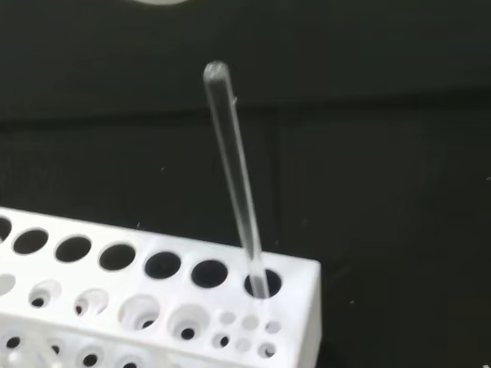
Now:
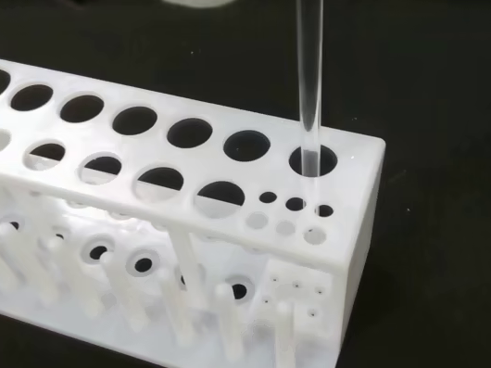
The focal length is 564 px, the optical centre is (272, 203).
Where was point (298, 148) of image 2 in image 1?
[248, 275]
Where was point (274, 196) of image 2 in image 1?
[233, 317]
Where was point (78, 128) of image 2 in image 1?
[71, 267]
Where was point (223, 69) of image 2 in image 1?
[190, 181]
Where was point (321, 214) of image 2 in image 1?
[271, 331]
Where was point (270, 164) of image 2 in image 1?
[229, 289]
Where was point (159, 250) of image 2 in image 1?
[143, 356]
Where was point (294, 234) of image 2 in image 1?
[250, 350]
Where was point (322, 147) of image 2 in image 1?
[268, 272]
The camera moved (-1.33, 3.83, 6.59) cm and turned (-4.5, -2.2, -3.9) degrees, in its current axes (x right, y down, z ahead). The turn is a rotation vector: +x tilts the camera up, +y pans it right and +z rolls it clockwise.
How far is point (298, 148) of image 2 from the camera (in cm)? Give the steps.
In image 1: (248, 275)
Lens distortion: small
With the camera's turn undone = (248, 275) rotated by (4.5, 2.2, 3.9) degrees = (266, 229)
Shift in y = 229 − 148 = 81 px
Pixels from centre = 229 − 203 = 26 px
Depth = (focal length × move down − pixels from centre × move ahead) / shift = (564 × 3.83 − 26 × 6.59) / 81 = (2160.12 − 171.34) / 81 = 1988.78 / 81 = 24.6 cm
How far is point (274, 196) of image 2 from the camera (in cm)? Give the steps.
In image 1: (233, 317)
Lens distortion: small
With the camera's turn undone = (233, 317) rotated by (4.5, 2.2, 3.9) degrees = (249, 269)
Shift in y = 269 − 196 = 73 px
Pixels from centre = 269 − 203 = 66 px
Depth = (focal length × move down − pixels from centre × move ahead) / shift = (564 × 3.83 − 66 × 6.59) / 73 = (2160.12 − 434.94) / 73 = 1725.18 / 73 = 23.6 cm
